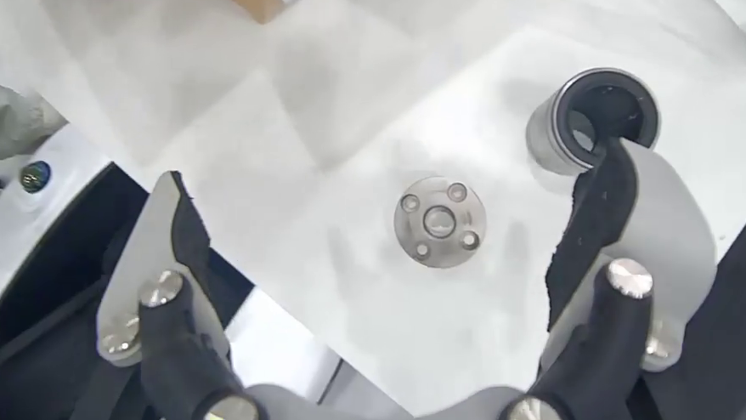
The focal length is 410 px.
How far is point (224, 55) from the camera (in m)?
0.303
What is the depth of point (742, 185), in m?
0.246
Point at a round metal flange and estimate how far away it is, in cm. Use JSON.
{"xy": [437, 213], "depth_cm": 26.0}
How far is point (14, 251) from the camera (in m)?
0.564
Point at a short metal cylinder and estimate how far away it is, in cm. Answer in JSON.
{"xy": [601, 105], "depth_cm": 21.7}
